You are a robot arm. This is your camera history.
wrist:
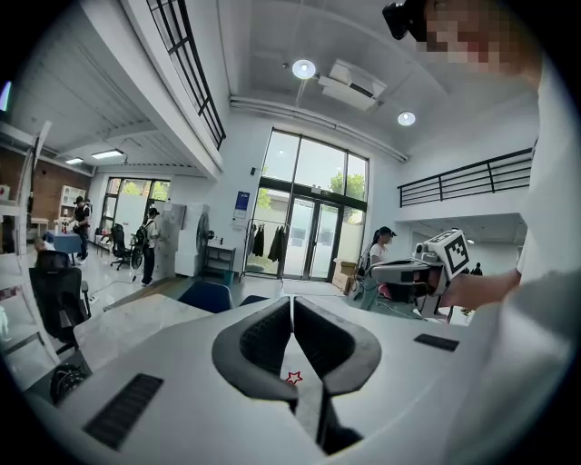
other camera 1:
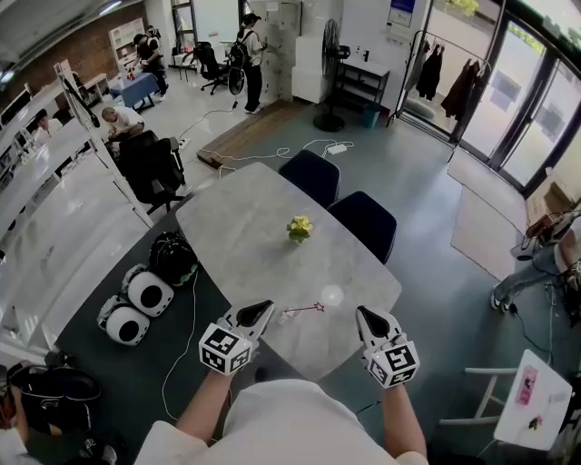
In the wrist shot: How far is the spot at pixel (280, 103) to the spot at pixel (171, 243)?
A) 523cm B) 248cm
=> A
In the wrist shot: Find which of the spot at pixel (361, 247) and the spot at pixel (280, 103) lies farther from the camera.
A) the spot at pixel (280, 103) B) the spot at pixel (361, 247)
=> B
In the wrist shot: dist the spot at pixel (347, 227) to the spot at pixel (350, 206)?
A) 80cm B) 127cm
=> A
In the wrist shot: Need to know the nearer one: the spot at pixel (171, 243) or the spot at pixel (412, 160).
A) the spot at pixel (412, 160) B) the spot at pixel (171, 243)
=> B
